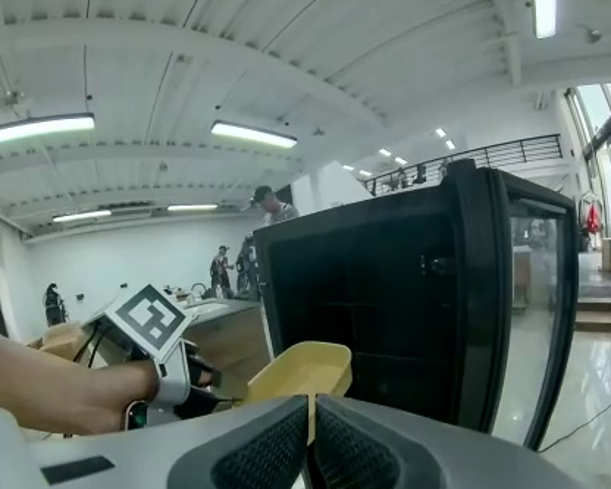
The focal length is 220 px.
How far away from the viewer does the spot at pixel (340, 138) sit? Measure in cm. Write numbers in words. Three hundred sixty-seven centimetres.
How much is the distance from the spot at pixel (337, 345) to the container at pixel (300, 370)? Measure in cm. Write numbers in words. Eight centimetres.
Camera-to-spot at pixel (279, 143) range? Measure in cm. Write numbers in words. Two hundred ninety-seven centimetres.
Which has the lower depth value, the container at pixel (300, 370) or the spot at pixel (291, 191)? The container at pixel (300, 370).
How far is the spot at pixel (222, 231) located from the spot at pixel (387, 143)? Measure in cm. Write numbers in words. Four hundred thirty-four centimetres.
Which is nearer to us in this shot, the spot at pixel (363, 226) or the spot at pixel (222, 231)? The spot at pixel (363, 226).
